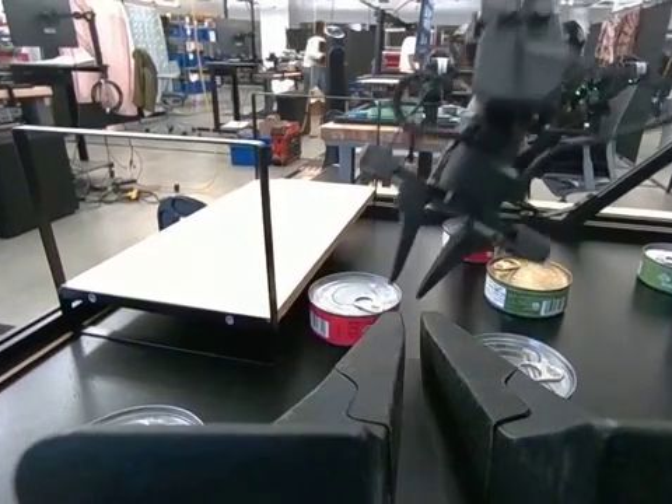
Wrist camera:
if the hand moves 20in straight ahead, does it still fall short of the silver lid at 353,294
no
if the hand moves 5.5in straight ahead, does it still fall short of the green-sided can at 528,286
yes
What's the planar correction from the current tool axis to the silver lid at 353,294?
left 30mm, down 117mm
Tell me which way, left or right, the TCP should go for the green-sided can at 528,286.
right
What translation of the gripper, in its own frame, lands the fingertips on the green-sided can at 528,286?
right 138mm, down 122mm, forward 307mm
